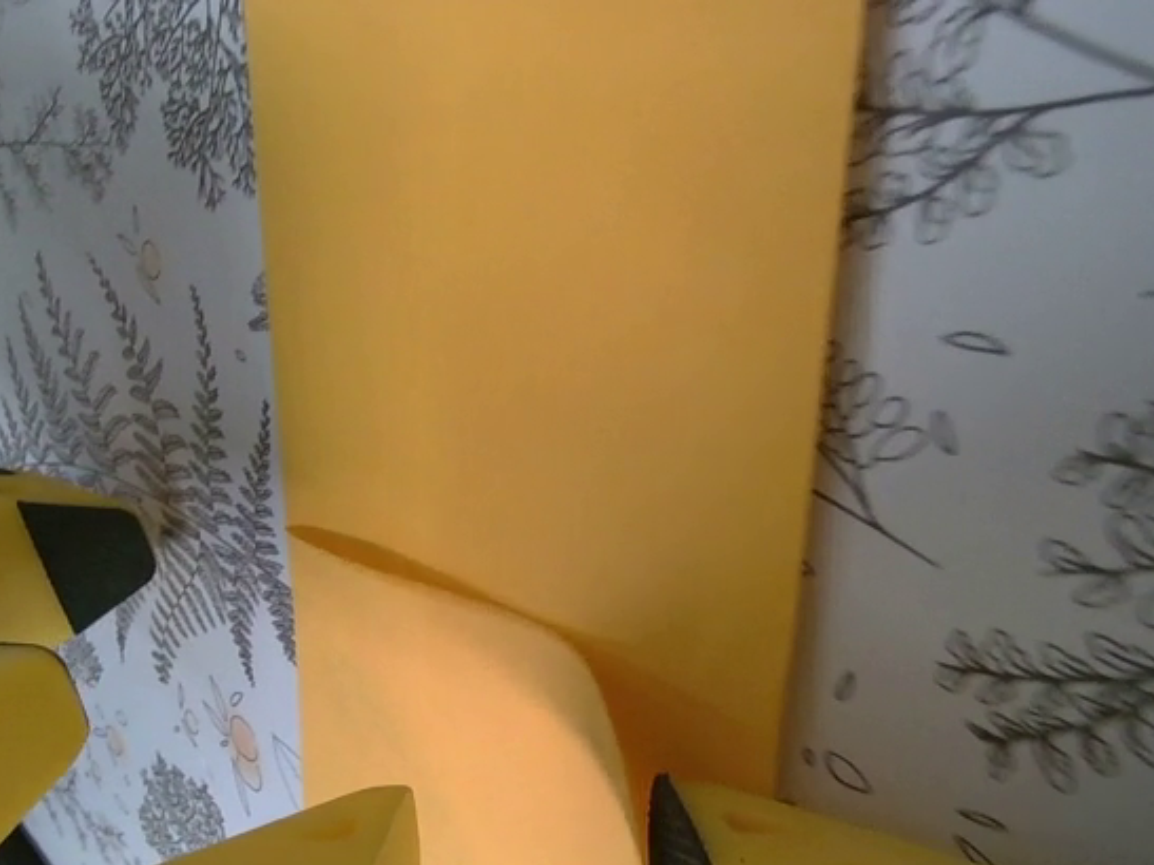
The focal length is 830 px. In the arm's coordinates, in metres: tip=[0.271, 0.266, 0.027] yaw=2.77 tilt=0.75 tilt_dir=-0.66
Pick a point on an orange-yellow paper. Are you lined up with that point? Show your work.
Orange-yellow paper: at (549, 212)
Going straight down, the gripper lands at: (619, 762)
Gap right in the picture ≈ -0.010 m
Gap up in the picture ≈ 0.067 m
Picture right, in the arm's axes = (cos(yaw), sin(yaw)) = (cos(2.77), sin(2.77)) = (-0.932, 0.363)
Picture up, in the arm's axes = (-sin(yaw), cos(yaw)) = (-0.363, -0.932)
Move = gap right * picture right + gap up * picture up = -0.010 * (-0.932, 0.363) + 0.067 * (-0.363, -0.932) = (-0.015, -0.066) m
Goal = tip + move = (0.271, 0.266) + (-0.015, -0.066) = (0.256, 0.200) m
Length of the move = sqrt((-0.015)^2 + (-0.066)^2) = 0.068 m
Lined up (within 0.02 m)? 0.068 >= 0.02, so no
